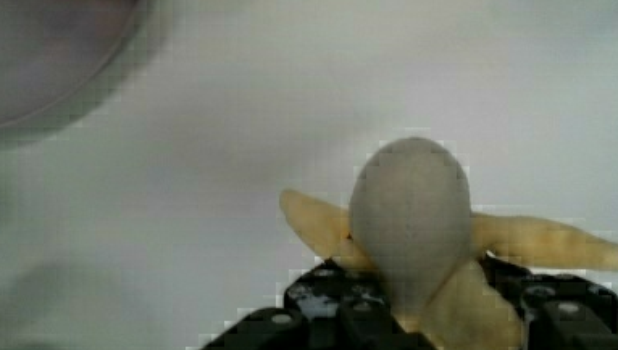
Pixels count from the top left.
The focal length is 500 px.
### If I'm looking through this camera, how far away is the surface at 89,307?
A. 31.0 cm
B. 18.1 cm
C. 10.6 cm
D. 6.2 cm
A.

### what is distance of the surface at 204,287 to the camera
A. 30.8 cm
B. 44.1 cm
A.

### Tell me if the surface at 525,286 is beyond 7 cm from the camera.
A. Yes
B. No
A.

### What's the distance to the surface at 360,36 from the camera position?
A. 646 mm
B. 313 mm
B.

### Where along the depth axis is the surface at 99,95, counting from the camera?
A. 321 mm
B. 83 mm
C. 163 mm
A.

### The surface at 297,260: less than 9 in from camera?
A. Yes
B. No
B.

